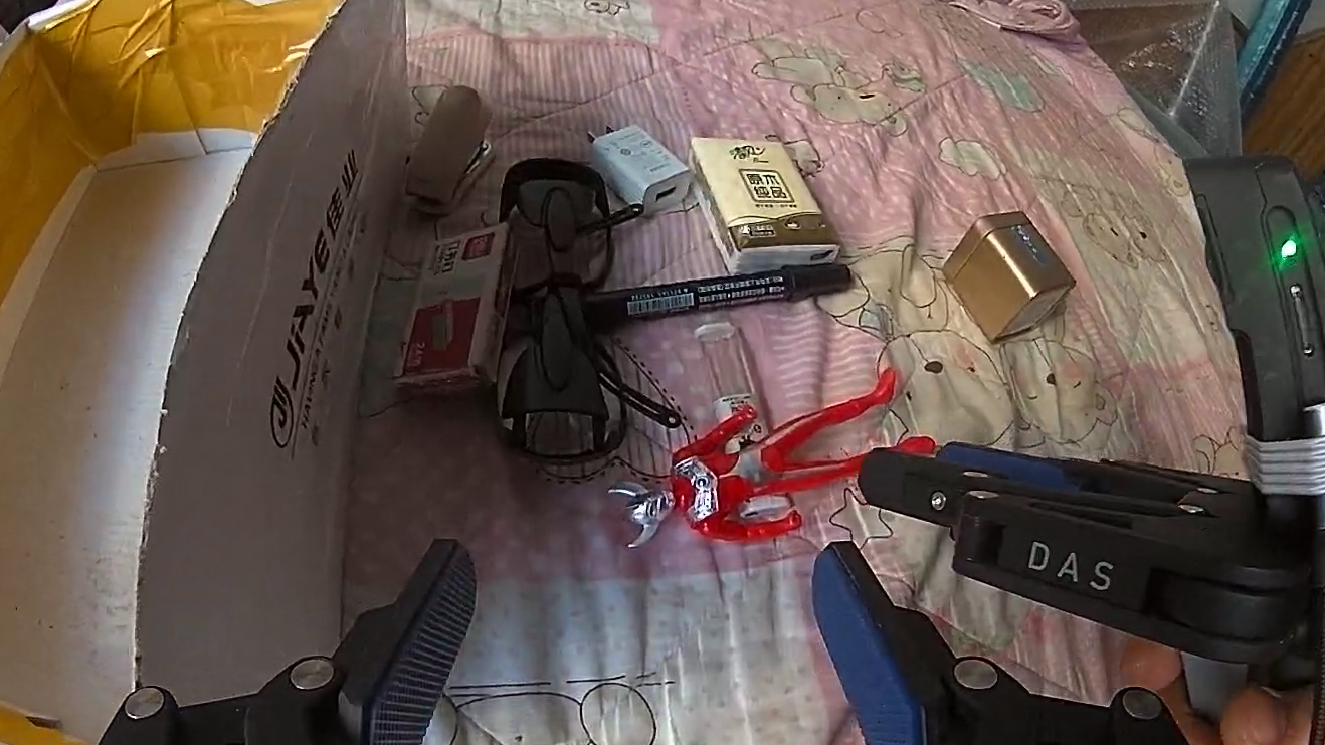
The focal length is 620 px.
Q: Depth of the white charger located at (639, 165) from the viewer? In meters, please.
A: Estimated at 0.283 m.
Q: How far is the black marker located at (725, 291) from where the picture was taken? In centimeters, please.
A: It's roughly 26.5 cm from the lens.
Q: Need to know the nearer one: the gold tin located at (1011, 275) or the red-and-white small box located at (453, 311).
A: That's the red-and-white small box.
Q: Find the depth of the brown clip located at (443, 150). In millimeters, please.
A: 258 mm or so.
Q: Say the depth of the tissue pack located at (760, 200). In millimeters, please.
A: Approximately 277 mm.
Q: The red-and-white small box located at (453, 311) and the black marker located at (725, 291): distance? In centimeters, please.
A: I'd say 11.5 cm.
